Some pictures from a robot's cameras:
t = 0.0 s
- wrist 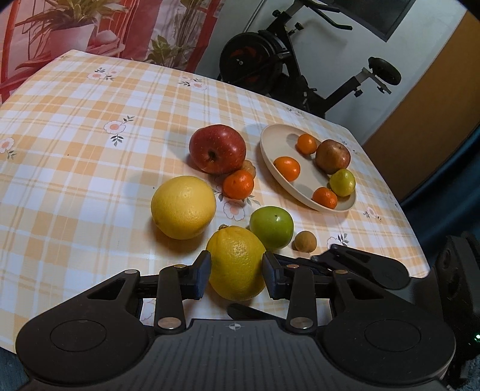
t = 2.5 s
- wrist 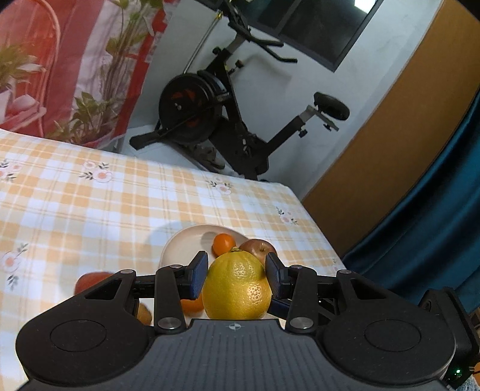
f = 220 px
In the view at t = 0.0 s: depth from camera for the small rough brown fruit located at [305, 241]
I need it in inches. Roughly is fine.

About 10 in

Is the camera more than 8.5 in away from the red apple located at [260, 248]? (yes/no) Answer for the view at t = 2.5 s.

Yes

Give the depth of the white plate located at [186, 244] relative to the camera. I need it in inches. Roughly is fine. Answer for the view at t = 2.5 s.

About 13 in

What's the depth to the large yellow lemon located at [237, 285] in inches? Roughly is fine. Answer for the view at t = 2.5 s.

About 5 in

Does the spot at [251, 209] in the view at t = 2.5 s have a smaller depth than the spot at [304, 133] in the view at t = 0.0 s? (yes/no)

No

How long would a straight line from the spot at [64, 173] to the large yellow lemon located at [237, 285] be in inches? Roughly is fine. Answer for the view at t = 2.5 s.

About 14 in

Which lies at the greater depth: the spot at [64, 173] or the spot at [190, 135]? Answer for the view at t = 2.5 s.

The spot at [190, 135]

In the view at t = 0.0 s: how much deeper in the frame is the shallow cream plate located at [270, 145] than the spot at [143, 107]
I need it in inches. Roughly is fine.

About 2 in

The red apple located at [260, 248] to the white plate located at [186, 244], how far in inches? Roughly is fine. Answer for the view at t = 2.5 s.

About 4 in

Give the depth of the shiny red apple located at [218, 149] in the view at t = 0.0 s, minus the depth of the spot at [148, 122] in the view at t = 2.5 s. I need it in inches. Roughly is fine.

-48 in

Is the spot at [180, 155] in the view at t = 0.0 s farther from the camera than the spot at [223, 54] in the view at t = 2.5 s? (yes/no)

No

